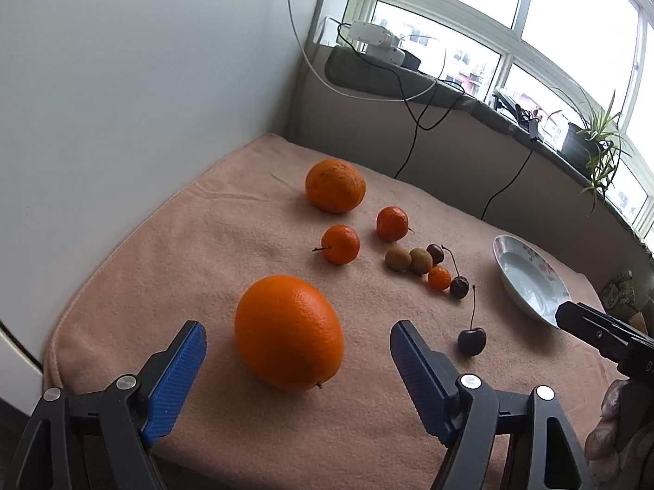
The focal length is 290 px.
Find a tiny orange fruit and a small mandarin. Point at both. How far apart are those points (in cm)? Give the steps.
Tiny orange fruit: at (438, 278), depth ~ 27.2 cm
Small mandarin: at (340, 244), depth ~ 25.8 cm
Offset across the image ~ 11.3 cm
Depth offset = 27.2 - 25.8 = 1.4 cm
Total distance = sqrt(offset across the image**2 + depth offset**2) = sqrt(11.3**2 + 1.4**2) = 11.4 cm
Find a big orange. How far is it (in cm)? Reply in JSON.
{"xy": [288, 332], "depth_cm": 14.4}
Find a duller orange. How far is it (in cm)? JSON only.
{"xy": [335, 185], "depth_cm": 31.2}
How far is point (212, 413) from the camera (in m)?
0.15
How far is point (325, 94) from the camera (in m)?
0.54
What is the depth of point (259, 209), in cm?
31.0
